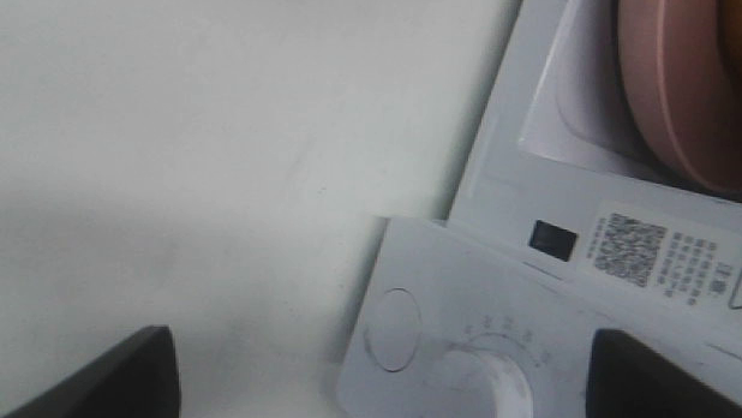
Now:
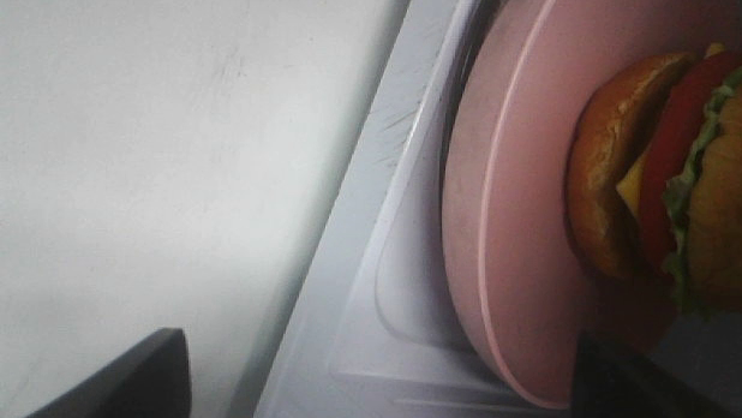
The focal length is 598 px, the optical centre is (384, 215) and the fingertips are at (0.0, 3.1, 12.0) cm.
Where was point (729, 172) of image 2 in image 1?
out of view
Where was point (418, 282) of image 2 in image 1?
[591, 99]
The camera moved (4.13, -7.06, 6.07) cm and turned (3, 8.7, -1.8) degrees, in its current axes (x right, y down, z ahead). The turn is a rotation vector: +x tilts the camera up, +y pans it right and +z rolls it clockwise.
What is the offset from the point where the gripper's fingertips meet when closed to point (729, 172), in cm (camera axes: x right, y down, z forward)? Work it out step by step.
Same point in image 1: out of view, so can't triangulate
Estimated depth ≈ 21.8 cm
Right of the camera ≈ 12.4 cm
Down from the camera ≈ -1.5 cm
Offset = (right, down, depth) - fingertips = (12.4, -1.5, 21.8) - (0.0, 3.1, 12.0) = (12.4, -4.6, 9.8) cm
Would closing now pinch that exact spot? no
